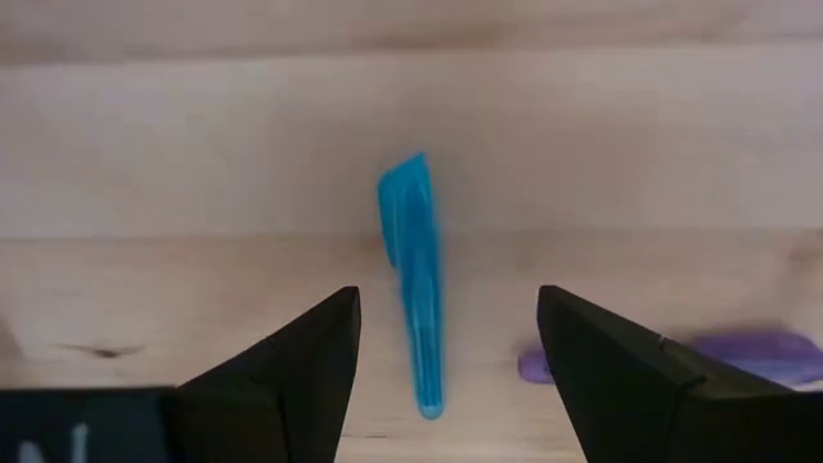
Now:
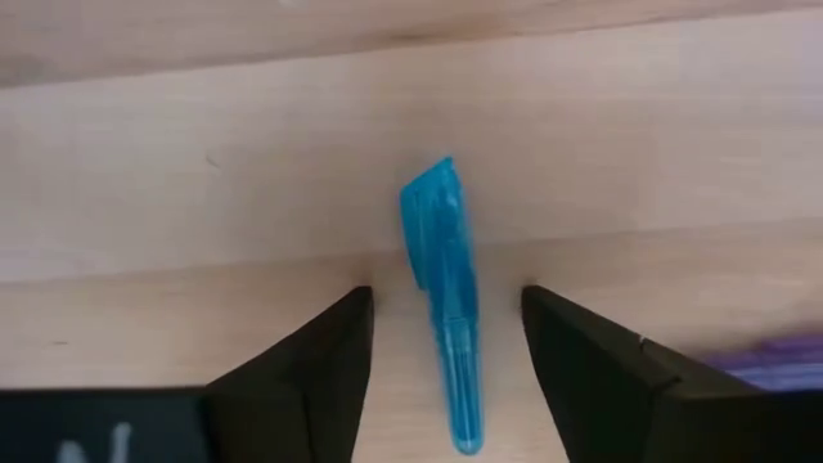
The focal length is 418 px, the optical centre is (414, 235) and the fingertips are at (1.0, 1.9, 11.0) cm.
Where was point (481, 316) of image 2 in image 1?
[445, 295]
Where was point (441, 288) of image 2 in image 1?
[411, 268]
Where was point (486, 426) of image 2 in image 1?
[447, 393]
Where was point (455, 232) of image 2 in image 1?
[425, 220]
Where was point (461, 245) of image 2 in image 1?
[429, 231]
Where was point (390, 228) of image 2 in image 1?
[372, 211]
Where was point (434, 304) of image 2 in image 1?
[404, 281]
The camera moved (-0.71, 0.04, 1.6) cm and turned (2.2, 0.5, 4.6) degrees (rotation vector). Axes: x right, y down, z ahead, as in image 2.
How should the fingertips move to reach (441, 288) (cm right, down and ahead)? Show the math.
Same point in image 1: (411, 268)
Lens distortion: small
Without the rotation = (411, 268) rotated by (-2.2, -0.5, -4.6) degrees = (411, 284)
Shift in x = 411 − 441 = -30 px
Pixels from centre = 411 − 414 = -3 px
Depth = (focal length × move right − pixels from centre × move ahead) ÷ shift = (418 × (-0.71) − (-3) × 1.6) ÷ (-30) = (-296.78 − (-4.8)) ÷ (-30) = -291.98 ÷ (-30) = 9.7 cm
Right of the camera = (x − centre x) × depth ÷ focal length = (441 − 414) × 9.7 ÷ 418 = 0.6 cm
Down from the camera = (y − centre y) × depth ÷ focal length = (288 − 235) × 9.7 ÷ 418 = 1.2 cm
Offset = (right, down, depth) − fingertips = (0.6, 1.2, 9.7) − (1.0, 1.9, 11.0) = (-0.4, -0.7, -1.3) cm
Would closing now pinch that exact spot? maybe
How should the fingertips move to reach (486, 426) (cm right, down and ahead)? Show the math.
Same point in image 1: (447, 393)
Lens distortion: small
Without the rotation = (447, 393) rotated by (-2.2, -0.5, -4.6) degrees = (457, 408)
Shift in x = 457 − 486 = -29 px
Pixels from centre = 457 − 414 = 43 px
Depth = (focal length × move right − pixels from centre × move ahead) ÷ shift = (418 × (-0.71) − 43 × 1.6) ÷ (-29) = (-296.78 − 68.8) ÷ (-29) = -365.58 ÷ (-29) = 12.6 cm
Right of the camera = (x − centre x) × depth ÷ focal length = (486 − 414) × 12.6 ÷ 418 = 2.2 cm
Down from the camera = (y − centre y) × depth ÷ focal length = (426 − 235) × 12.6 ÷ 418 = 5.8 cm
Offset = (right, down, depth) − fingertips = (2.2, 5.8, 12.6) − (1.0, 1.9, 11.0) = (1.2, 3.9, 1.6) cm
Would closing now pinch that exact spot? no
